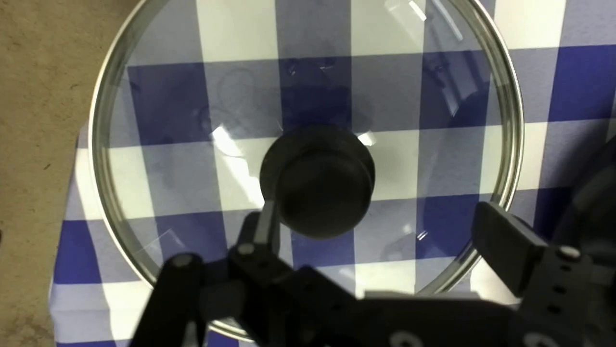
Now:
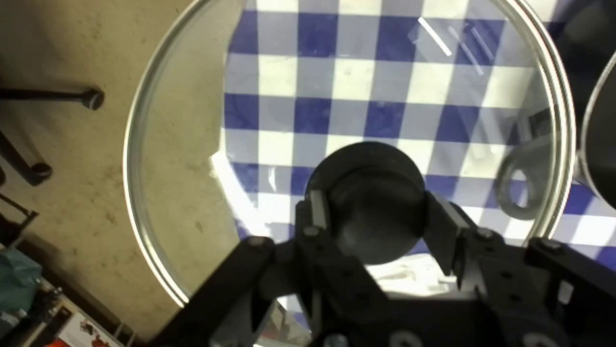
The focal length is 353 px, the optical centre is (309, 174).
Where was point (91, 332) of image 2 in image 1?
out of view
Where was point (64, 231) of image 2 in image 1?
out of view
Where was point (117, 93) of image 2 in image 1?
[13, 231]
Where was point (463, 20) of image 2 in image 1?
[412, 201]
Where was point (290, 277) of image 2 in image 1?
on the gripper
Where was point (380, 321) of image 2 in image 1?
on the gripper
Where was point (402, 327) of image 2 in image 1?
on the gripper
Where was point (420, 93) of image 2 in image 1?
hidden
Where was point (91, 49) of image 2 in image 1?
out of view
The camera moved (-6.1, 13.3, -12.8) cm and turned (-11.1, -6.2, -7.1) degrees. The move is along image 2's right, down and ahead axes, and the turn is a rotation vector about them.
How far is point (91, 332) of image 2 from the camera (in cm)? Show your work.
Match in image 1: out of view, so can't triangulate
Estimated depth ≈ 151.8 cm
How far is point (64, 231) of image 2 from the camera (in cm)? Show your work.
Match in image 1: out of view, so can't triangulate
Estimated depth ≈ 143.5 cm
